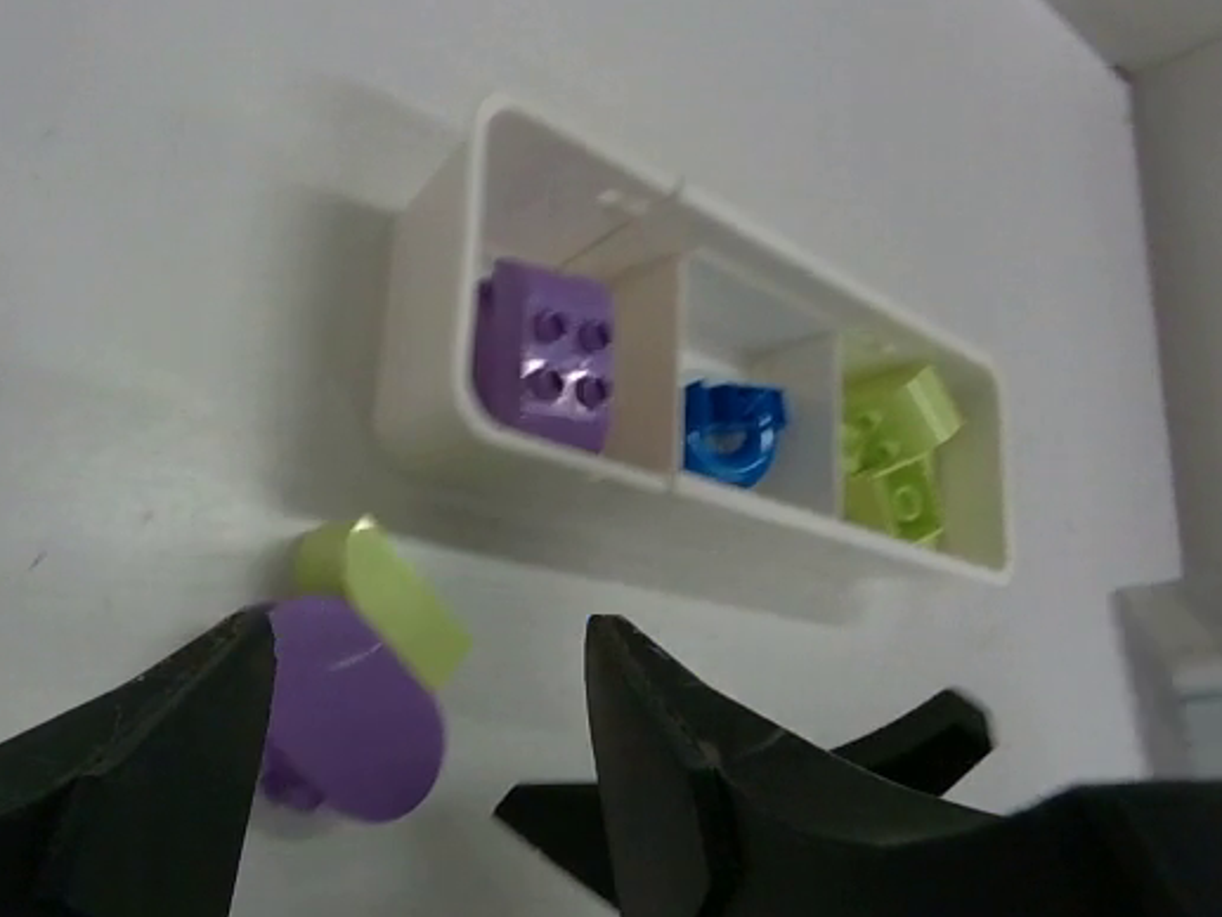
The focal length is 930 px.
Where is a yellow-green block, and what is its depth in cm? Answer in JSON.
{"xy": [391, 599], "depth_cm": 23.6}
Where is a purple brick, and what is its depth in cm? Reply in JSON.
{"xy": [556, 355], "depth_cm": 26.2}
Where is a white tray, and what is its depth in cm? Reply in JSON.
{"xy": [429, 308], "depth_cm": 24.5}
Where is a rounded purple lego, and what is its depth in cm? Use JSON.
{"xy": [351, 714], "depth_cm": 22.4}
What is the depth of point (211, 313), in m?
0.252
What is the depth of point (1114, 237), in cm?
66.9
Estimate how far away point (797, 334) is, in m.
0.356
